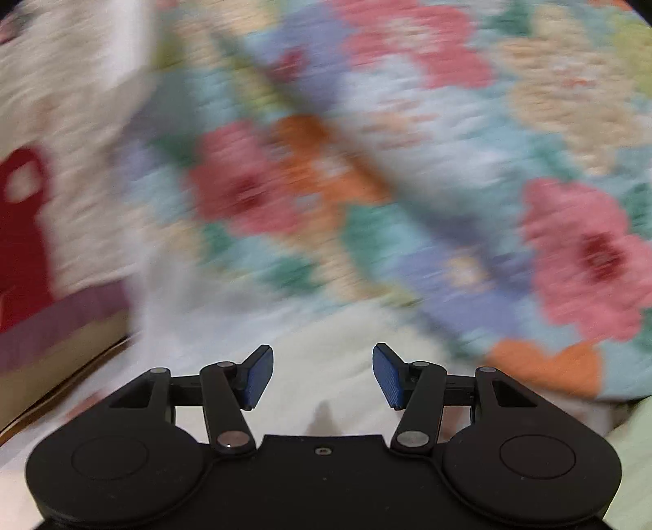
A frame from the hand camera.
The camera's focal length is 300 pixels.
Pixel 91,309 lies at roughly 12 in from the camera.
Pixel 317,412 lies at roughly 8 in from the camera.
Pixel 305,324 lies at roughly 12 in from the camera.
Pixel 351,201 lies at roughly 12 in from the camera.
